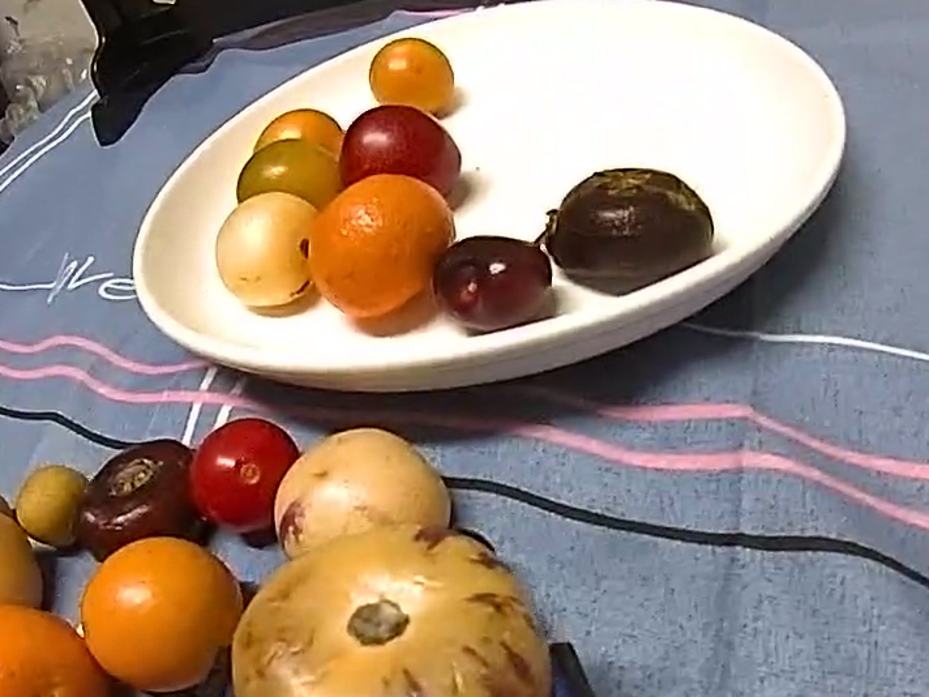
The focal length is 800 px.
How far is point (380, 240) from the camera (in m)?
0.22
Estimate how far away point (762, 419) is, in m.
0.18
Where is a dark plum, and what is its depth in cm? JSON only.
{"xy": [487, 279], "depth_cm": 20.7}
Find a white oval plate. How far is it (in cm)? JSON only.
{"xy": [574, 90], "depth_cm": 30.7}
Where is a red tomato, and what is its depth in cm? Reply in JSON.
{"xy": [240, 467], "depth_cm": 20.0}
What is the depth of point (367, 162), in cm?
25.8
